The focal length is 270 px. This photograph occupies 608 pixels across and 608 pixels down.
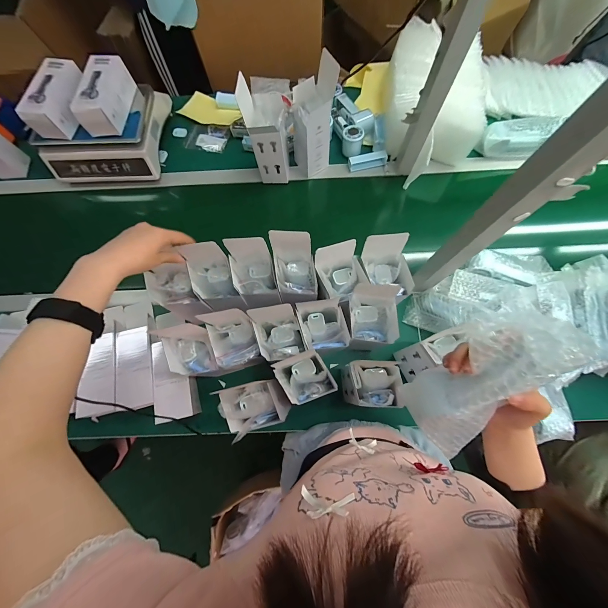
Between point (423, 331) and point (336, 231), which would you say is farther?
point (336, 231)

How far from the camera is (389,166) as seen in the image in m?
0.744

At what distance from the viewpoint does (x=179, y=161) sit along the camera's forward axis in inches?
30.51

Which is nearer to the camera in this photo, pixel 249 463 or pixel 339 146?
pixel 339 146

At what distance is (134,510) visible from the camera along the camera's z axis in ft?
3.915

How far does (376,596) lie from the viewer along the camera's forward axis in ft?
0.460

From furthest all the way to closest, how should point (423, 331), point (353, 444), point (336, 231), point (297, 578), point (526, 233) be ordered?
1. point (526, 233)
2. point (336, 231)
3. point (423, 331)
4. point (353, 444)
5. point (297, 578)

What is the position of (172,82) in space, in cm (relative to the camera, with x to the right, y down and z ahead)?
(-53.2, -89.7, 108.0)

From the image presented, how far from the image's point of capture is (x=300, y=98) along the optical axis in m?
0.596

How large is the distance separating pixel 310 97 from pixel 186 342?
58.5 cm

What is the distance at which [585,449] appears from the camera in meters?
0.873

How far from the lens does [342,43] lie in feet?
4.546

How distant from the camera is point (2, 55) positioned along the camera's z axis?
1.405 metres

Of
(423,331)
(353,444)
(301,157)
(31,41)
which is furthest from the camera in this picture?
(31,41)

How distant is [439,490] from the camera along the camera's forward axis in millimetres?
236

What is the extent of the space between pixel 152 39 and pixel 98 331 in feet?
4.102

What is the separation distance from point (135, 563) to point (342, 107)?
976 mm

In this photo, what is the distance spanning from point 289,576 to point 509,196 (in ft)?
1.444

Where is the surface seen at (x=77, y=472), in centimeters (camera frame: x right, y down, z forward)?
(-19.1, 14.2, 22.5)

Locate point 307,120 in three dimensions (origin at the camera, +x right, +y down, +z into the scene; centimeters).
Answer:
(0.9, -41.2, 59.9)

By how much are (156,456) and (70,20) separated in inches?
74.61

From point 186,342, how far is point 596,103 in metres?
0.569

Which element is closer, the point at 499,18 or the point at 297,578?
the point at 297,578
